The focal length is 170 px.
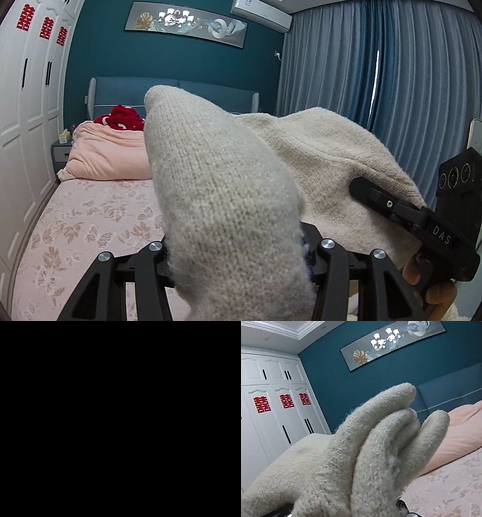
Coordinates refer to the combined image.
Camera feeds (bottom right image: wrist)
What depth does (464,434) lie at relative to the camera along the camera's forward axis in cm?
106.1

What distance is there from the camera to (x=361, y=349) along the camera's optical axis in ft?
7.22

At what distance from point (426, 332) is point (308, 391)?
6.214 feet

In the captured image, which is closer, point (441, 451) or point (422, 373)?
point (441, 451)

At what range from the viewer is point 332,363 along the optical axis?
237.8 cm

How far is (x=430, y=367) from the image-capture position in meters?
1.89

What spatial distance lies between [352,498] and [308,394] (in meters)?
2.51

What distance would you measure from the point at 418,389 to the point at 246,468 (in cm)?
197.5

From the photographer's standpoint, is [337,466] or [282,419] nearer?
[337,466]

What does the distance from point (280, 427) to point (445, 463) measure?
161.9 centimetres

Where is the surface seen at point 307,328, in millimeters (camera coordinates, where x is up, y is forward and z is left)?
(1374, 2150, 762)

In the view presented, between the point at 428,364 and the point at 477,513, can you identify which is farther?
the point at 428,364

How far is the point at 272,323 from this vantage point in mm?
1707

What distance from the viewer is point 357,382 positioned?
2.27m

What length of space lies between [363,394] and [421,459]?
7.147 ft

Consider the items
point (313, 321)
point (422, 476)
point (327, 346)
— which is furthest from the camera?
point (327, 346)

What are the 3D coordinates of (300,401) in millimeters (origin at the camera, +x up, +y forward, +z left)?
(252, 2166, 821)

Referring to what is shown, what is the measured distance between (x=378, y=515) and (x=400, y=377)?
2119 millimetres

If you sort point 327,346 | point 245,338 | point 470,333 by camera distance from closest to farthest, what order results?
point 245,338 < point 470,333 < point 327,346

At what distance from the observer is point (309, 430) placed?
210.4 cm

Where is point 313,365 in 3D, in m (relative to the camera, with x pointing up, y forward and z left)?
(0.872, 2.500, 0.741)

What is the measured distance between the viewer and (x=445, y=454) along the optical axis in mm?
1015

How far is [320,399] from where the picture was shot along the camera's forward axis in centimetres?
249.0
